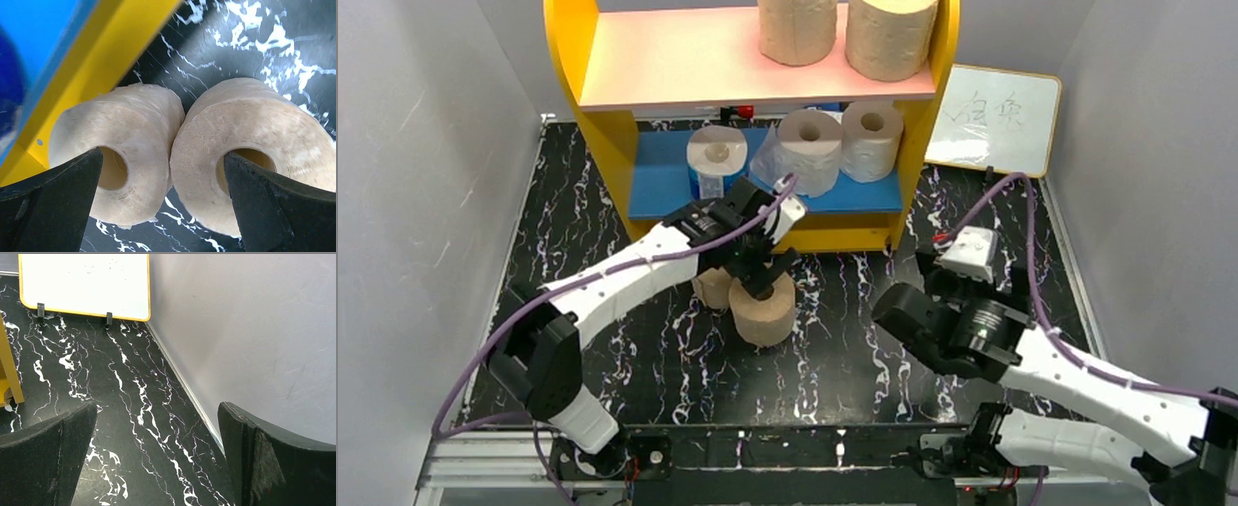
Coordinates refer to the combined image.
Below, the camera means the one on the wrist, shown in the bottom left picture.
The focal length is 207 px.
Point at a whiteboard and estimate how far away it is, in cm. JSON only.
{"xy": [84, 283], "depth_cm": 48.8}
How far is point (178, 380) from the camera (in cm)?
51.7
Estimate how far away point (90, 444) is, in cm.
35.1
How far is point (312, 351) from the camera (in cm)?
30.3
